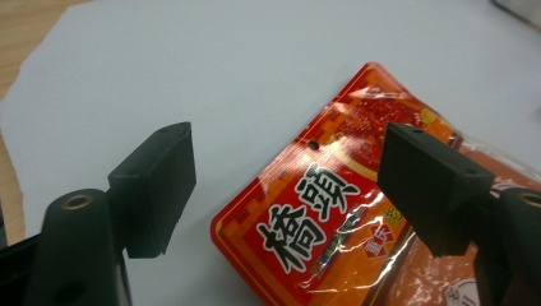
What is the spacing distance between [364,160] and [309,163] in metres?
0.04

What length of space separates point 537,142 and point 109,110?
12.68 inches

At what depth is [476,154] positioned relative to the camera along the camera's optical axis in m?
0.18

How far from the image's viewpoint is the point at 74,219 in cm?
6.4

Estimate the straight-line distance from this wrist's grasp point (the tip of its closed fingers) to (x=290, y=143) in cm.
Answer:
8.6

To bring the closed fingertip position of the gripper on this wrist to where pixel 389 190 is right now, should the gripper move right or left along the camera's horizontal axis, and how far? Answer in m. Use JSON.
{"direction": "right", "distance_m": 0.038}

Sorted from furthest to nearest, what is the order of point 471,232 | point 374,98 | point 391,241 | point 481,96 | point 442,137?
point 481,96 → point 374,98 → point 442,137 → point 391,241 → point 471,232

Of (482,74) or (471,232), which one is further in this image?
(482,74)

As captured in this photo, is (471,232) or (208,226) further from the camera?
(208,226)

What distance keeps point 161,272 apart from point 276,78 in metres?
0.16

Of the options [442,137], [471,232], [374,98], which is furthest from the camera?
[374,98]

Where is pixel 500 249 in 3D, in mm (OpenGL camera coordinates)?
(51, -21, -61)

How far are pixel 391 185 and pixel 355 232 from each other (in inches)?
2.40

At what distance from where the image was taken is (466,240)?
0.07 meters

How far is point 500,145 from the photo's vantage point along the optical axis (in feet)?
0.68

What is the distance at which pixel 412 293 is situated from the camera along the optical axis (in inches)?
5.08

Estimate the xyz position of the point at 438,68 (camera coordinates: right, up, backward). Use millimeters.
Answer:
(154, 78, -252)

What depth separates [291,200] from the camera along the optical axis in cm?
15.9

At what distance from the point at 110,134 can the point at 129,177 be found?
0.13m

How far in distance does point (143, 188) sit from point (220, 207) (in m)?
0.09

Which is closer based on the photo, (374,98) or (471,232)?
(471,232)

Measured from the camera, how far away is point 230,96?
21.2cm

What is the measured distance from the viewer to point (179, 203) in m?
0.09

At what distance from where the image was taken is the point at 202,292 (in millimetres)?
137

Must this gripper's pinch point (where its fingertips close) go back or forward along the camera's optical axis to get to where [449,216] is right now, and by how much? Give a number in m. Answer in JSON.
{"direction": "back", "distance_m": 0.033}

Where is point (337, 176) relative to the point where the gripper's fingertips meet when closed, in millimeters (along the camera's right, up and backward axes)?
(37, -19, -64)

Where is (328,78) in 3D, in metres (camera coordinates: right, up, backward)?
(0.049, 0.063, -0.233)
